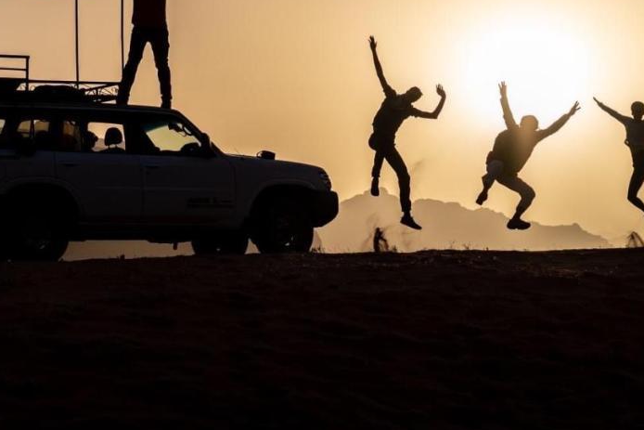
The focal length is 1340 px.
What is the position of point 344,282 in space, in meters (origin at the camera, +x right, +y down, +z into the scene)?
(0.25, 0.74, 14.79)

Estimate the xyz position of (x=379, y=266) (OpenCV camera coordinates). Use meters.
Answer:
(0.69, 0.62, 16.40)

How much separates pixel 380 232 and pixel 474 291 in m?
7.22

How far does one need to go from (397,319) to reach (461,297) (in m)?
1.45

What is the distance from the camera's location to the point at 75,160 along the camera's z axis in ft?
53.6

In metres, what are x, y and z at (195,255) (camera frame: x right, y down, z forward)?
(-1.62, 0.52, 17.15)

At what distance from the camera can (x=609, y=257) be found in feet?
60.2

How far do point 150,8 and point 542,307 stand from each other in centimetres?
817

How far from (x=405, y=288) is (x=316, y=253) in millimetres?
3978

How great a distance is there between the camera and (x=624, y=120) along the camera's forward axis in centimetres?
2150

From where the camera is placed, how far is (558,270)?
54.0 ft

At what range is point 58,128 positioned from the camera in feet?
53.7

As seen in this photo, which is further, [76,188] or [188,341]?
[76,188]

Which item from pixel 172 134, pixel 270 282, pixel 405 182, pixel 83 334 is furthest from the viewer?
pixel 405 182

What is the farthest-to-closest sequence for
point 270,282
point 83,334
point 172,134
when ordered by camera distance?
point 172,134 → point 270,282 → point 83,334

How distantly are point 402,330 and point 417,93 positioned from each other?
8101 mm

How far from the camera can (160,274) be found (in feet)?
48.9

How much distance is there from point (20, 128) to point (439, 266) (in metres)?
5.34

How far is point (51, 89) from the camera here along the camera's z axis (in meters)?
16.6

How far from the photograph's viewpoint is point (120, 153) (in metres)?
16.8

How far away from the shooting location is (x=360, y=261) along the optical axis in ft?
55.9

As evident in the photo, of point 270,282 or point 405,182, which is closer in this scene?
point 270,282

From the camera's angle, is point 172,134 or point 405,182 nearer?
point 172,134
